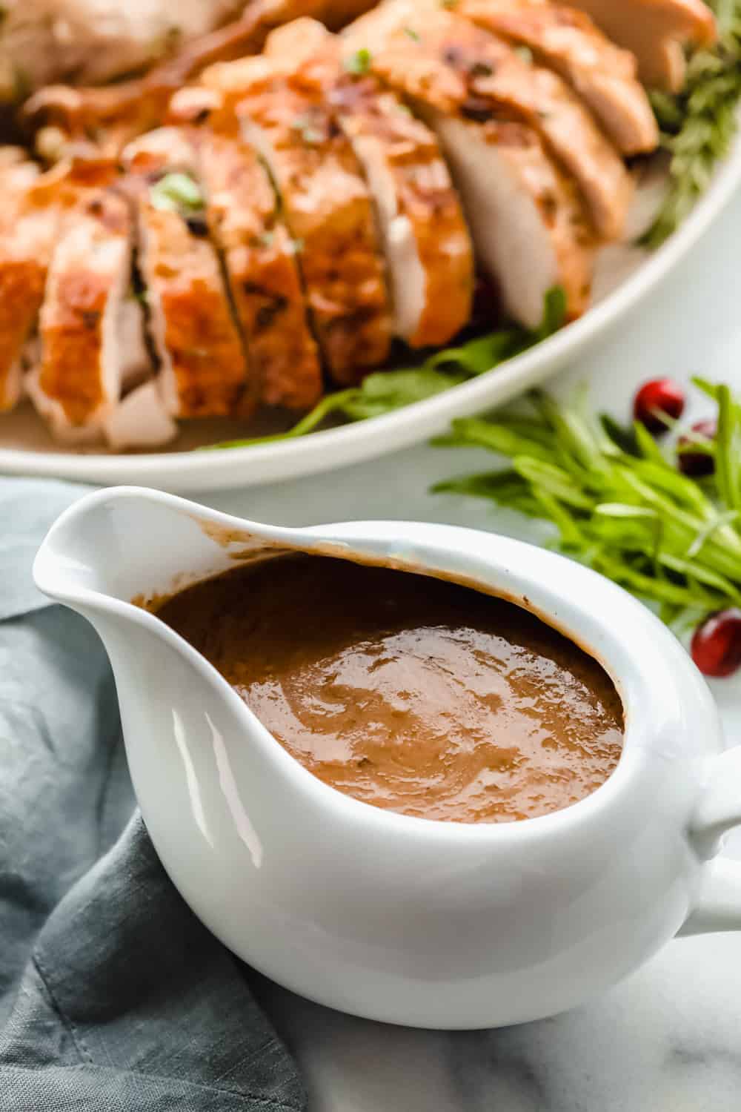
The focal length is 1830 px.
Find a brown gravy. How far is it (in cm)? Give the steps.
Position in the image: (407, 686)
Edge pixels: (168, 600), (614, 760)
Size in pixels = sqrt((614 - 168)^2 + (760 - 600)^2) = 474 px
Real size ≈ 9.3 cm
Distance = focal length * real size / size in pixels = 1830 * 9.3 / 474 = 35.9 cm
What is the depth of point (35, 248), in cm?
51.4
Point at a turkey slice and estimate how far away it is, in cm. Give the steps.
Position in the image: (316, 206)
Edge pixels: (262, 57), (373, 366)
Size in pixels = sqrt((373 - 262)^2 + (366 - 57)^2) = 328 px
Real size ≈ 9.2 cm
Distance = focal length * real size / size in pixels = 1830 * 9.2 / 328 = 51.3 cm
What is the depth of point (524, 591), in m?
0.363
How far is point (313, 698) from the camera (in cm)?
35.9
